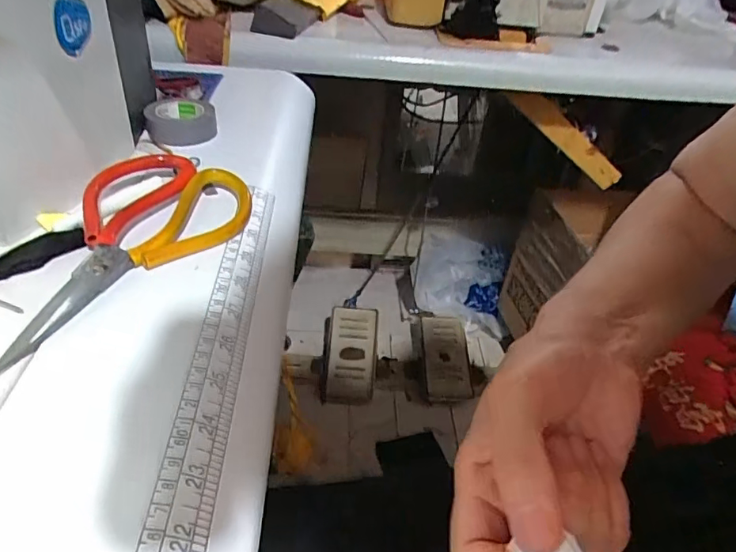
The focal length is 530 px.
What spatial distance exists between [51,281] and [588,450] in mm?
294

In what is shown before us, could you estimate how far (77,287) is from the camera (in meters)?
0.286

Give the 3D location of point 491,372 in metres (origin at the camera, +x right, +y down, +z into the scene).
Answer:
(0.305, 0.237, 1.312)

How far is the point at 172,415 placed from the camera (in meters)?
0.237

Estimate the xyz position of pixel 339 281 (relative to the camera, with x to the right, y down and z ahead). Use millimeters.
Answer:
(-80, 17, 1513)

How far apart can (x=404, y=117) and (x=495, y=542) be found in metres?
1.408

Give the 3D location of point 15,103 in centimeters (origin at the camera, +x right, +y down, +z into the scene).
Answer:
(-19.1, -9.3, 28.8)

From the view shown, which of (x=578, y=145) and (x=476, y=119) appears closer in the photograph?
(x=578, y=145)

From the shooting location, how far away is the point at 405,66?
705 mm

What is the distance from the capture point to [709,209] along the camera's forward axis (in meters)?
0.352

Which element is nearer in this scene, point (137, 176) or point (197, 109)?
point (137, 176)

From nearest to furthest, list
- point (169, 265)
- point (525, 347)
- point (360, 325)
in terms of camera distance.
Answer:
point (525, 347)
point (169, 265)
point (360, 325)

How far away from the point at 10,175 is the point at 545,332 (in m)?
0.311

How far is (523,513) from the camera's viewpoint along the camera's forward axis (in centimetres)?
19.6

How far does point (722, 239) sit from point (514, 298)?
965 millimetres

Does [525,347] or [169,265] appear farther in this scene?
[169,265]

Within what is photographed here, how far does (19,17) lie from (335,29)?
530 millimetres

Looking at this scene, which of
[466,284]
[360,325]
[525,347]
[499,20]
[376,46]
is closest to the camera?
[525,347]

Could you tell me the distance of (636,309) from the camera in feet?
0.971

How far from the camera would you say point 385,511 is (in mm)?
416

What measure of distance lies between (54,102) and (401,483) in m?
0.366

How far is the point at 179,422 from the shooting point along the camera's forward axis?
0.772 ft

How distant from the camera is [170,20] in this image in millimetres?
641
